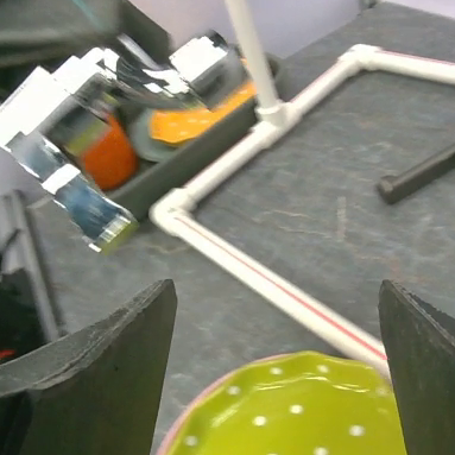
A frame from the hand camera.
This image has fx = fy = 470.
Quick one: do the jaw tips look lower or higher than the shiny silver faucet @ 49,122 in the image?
Lower.
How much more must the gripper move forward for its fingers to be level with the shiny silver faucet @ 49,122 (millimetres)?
Approximately 43 millimetres.
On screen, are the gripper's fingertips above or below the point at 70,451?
Above.
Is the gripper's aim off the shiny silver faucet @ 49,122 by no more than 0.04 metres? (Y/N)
N.
